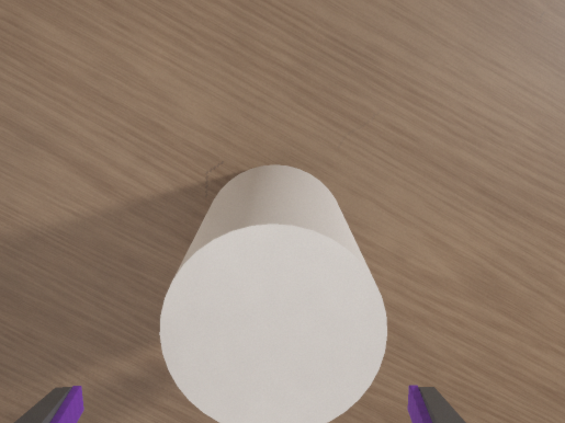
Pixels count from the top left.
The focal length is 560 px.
Am I right that the spot at pixel (337, 225) is closer to the camera than the spot at pixel (533, 0), or not?
yes
How far away does the spot at pixel (532, 1) sit from the point where this was shot in cm? Tell me briefly.
Looks like 18.1 cm.
is the spot at pixel (358, 111) nearer to camera compared to the cylinder at (273, 308)
no
depth of the spot at pixel (177, 209)
Report lengths in cm. Tell me briefly.
Roughly 19.6 cm.
What's the z-distance of the spot at pixel (145, 152) from the camera in cm? Tell me briefly.
Roughly 19.1 cm from the viewpoint.
Would the spot at pixel (541, 247) be more than 30 cm from the camera in this shot?
no
What's the as-the-crow-flies distance from the spot at pixel (532, 1) to the cylinder at (273, 308) in cm? Tell me briefly.
Around 13.5 cm.
